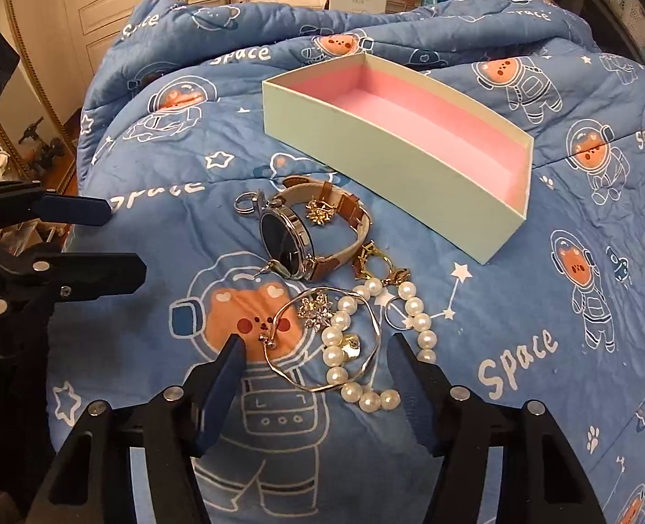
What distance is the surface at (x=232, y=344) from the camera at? 4.0 in
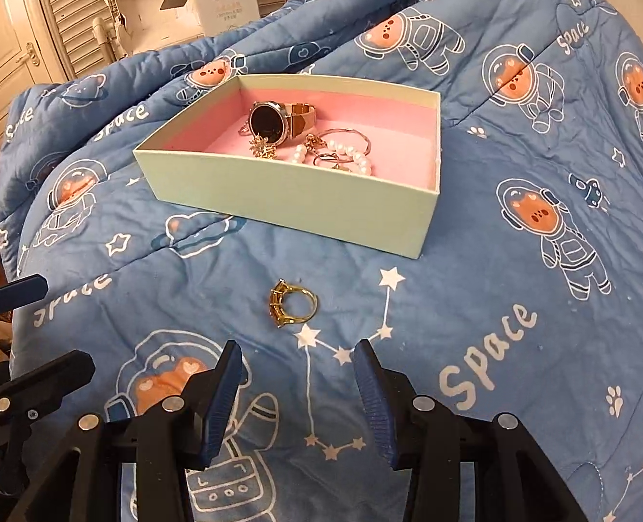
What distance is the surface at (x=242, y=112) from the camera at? 11.1 in
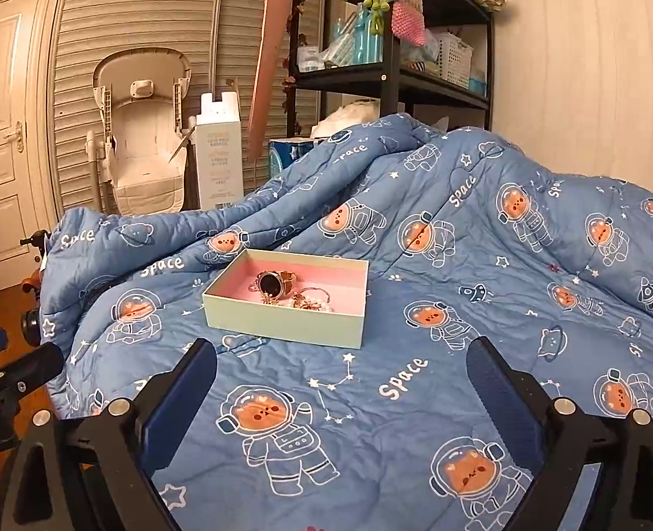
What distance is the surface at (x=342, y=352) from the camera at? 14.3 in
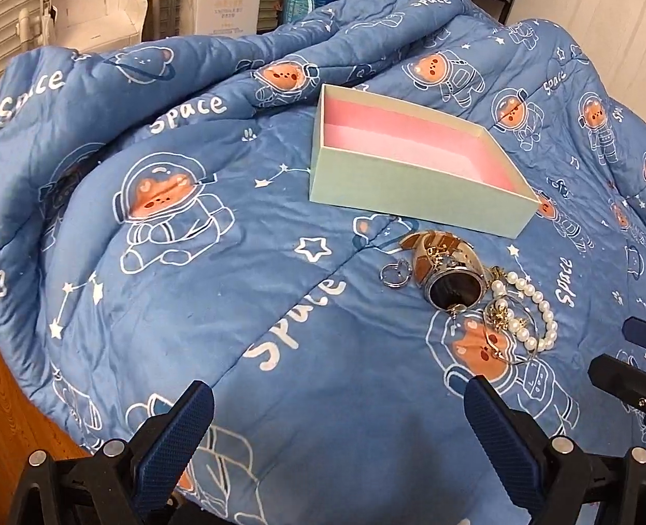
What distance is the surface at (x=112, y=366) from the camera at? 5.9 in
